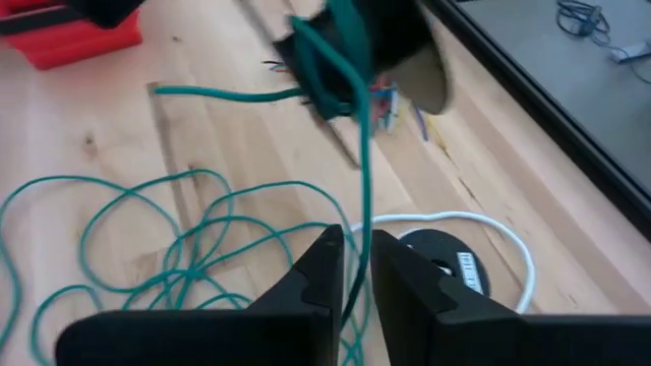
[request] Pretend the robot grabs the red box near (57, 45) and brings it to the small black spool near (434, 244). Does the gripper carry it left or right in the frame?
[reply] right
[request] To drag the small black spool across to the red box near (57, 45), does it go up or down in the image?
[reply] up
[request] Does moving the gripper forward 0.05 meters result in the fingertips stopping short of the small black spool? Reply YES or NO.
[reply] YES.
